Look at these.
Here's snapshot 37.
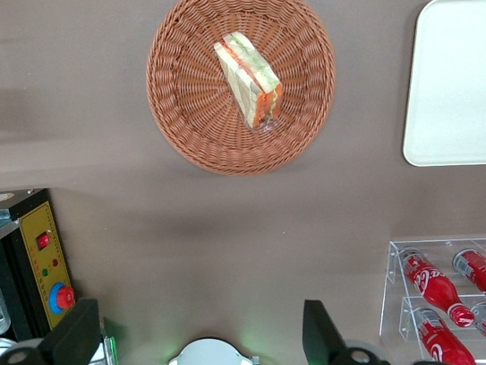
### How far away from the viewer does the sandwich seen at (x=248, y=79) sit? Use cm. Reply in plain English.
Roughly 49 centimetres from the viewpoint.

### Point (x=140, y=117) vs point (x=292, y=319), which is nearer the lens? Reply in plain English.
That's point (x=140, y=117).

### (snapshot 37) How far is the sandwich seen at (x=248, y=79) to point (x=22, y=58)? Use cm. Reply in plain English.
Somewhere around 41 centimetres.

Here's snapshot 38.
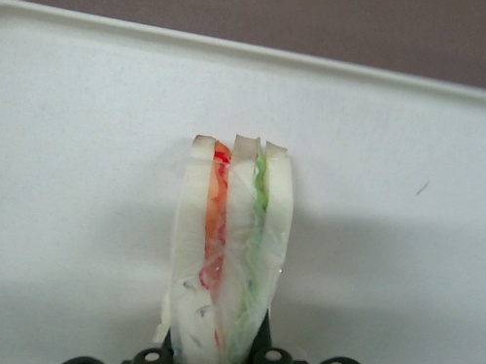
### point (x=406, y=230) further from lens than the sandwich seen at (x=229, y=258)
yep

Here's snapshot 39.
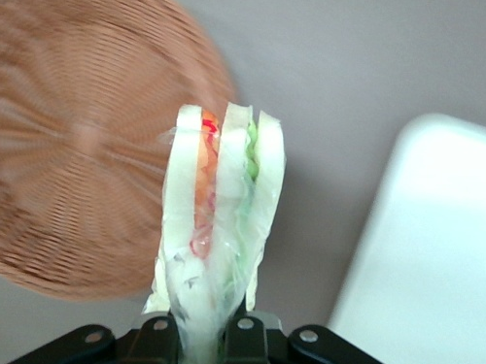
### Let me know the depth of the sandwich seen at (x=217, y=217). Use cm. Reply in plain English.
The depth is 15 centimetres.

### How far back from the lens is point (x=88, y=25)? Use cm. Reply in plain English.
Maybe 34 centimetres.

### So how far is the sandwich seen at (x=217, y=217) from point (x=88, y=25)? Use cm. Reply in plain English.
Around 28 centimetres, point to point.

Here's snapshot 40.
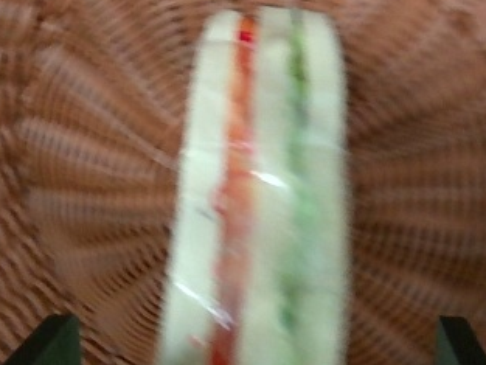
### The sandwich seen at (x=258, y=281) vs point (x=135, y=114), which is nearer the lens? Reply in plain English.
The sandwich seen at (x=258, y=281) is nearer the lens.

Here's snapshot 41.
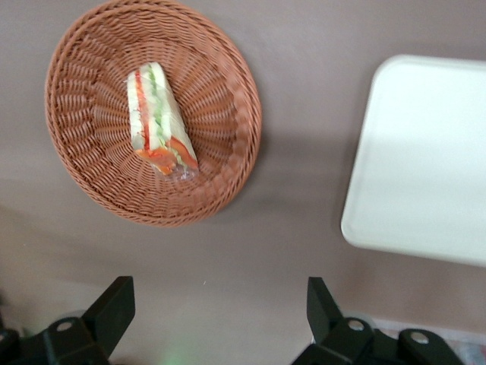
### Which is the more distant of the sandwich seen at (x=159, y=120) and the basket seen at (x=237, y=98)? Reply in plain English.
the basket

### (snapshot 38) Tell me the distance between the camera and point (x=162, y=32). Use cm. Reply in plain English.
20 centimetres or so.

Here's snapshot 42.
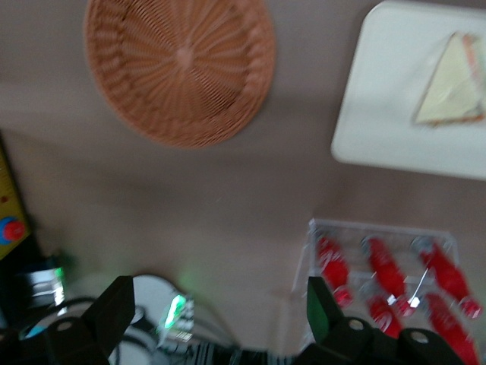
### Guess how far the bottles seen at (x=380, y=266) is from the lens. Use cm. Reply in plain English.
Somewhere near 58 centimetres.

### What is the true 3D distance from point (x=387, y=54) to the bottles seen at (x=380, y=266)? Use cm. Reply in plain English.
That's roughly 39 centimetres.

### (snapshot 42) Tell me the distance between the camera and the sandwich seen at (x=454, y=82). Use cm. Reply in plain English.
Its depth is about 50 centimetres.

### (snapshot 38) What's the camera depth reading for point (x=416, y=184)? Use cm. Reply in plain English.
Depth: 21 centimetres.

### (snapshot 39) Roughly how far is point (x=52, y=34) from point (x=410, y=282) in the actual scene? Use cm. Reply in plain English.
About 42 centimetres apart.

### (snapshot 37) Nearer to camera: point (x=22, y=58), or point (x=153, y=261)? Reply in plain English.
Going with point (x=22, y=58).

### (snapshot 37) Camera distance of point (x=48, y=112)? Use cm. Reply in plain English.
I'd say 61 centimetres.

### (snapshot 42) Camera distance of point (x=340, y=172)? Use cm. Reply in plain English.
Approximately 59 centimetres.

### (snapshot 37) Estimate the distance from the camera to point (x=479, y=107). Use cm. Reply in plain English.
Roughly 60 centimetres.

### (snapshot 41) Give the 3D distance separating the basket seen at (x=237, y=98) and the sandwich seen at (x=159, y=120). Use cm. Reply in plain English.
Approximately 11 centimetres.

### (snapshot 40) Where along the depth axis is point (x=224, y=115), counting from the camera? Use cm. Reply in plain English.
Roughly 19 centimetres.

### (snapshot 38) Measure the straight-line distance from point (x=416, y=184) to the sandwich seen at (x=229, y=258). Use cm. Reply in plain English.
Straight line: 13 centimetres.

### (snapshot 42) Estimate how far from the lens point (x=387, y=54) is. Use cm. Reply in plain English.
About 49 centimetres from the camera.

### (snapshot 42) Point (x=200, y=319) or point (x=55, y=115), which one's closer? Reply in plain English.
I'd say point (x=55, y=115).

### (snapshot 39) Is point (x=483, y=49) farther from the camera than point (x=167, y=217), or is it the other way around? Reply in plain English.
Point (x=483, y=49) is further.

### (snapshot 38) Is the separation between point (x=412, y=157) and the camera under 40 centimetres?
yep

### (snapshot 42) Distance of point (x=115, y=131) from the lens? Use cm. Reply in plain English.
It's 58 centimetres away.

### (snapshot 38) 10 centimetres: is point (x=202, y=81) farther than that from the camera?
yep

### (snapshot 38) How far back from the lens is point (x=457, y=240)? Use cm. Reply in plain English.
21 centimetres.

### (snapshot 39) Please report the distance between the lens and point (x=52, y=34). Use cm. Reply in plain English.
Roughly 35 centimetres from the viewpoint.

